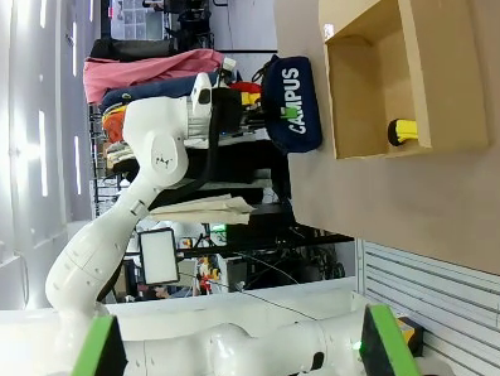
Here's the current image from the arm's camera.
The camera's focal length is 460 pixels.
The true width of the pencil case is 10.9 centimeters.
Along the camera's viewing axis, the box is 43.3 centimeters out.
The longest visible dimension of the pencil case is 20.4 centimeters.
